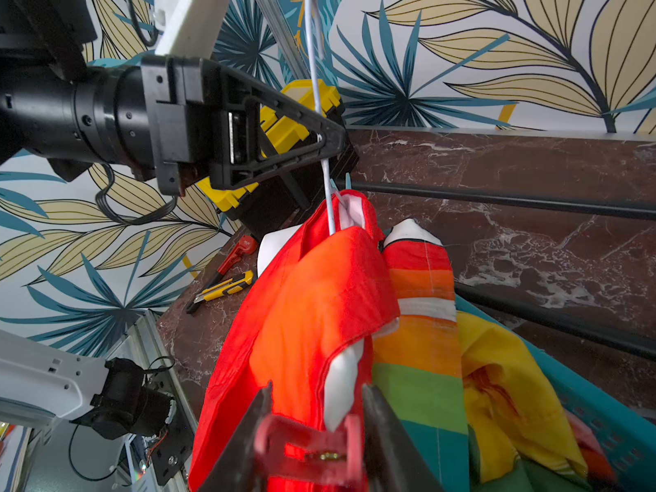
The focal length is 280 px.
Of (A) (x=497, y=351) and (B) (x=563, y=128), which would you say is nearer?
(A) (x=497, y=351)

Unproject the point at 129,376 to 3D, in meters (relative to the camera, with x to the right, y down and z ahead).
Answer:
(-0.305, 0.186, 0.411)

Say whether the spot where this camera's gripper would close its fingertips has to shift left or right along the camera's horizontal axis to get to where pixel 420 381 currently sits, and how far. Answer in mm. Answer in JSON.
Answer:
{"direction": "right", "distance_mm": 71}

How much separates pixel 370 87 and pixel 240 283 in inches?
21.54

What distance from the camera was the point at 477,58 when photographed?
1.653 ft

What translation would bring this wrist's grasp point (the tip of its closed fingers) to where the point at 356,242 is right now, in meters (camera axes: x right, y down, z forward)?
(0.018, -0.051, 0.044)

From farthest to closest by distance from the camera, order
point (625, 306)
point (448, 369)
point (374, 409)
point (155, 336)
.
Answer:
point (155, 336), point (625, 306), point (448, 369), point (374, 409)

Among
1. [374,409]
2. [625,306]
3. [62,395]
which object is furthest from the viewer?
[62,395]

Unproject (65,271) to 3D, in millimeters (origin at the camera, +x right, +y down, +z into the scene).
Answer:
(-574, 52, 576)

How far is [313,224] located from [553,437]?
0.235 m

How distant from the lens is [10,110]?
0.154m

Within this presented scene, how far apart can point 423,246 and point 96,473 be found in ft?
2.185

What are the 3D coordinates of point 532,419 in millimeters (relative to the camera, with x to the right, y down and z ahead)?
(153, 122, 217)

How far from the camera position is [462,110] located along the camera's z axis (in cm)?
59.1

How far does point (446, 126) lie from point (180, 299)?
74.7 centimetres

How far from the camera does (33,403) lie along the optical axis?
0.338 metres

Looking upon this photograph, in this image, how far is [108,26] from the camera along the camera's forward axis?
0.505 m

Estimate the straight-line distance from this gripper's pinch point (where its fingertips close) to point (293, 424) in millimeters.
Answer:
19

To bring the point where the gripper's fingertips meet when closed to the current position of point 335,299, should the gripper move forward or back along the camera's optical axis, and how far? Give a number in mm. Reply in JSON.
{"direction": "forward", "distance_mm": 28}

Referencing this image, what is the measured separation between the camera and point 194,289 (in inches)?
26.70

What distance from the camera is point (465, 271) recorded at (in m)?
0.415

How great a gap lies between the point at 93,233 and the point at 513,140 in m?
0.872

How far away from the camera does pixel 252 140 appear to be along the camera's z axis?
6.95 inches

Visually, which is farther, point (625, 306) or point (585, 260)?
point (585, 260)

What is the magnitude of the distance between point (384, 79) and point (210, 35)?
0.585 meters

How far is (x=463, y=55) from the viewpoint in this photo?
20.20 inches
